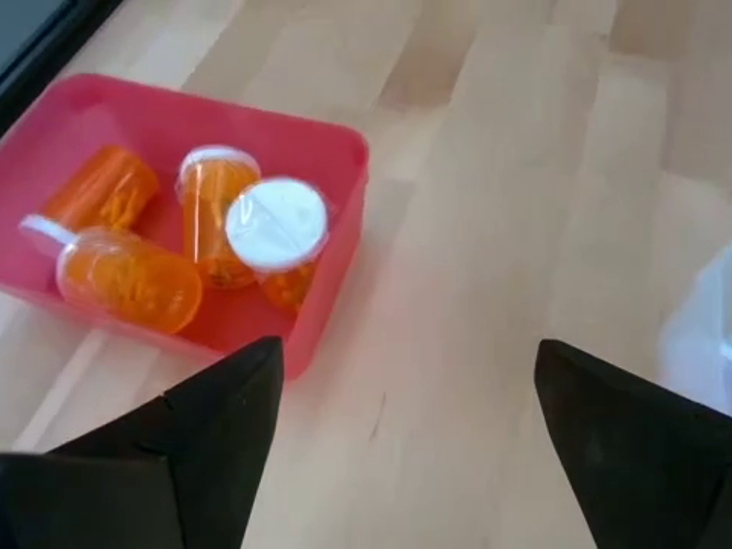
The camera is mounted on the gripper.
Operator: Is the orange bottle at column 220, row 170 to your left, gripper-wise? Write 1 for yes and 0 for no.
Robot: 1
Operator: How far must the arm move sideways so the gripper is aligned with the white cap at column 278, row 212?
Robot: Just about 5.0 centimeters left.
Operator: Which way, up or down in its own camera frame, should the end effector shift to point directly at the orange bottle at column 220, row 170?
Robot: Up in the wrist-cam view.
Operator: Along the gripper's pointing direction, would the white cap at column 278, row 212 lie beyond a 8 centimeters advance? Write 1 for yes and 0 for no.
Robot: 1
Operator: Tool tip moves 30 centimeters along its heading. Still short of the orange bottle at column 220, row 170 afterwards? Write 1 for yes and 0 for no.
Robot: 0
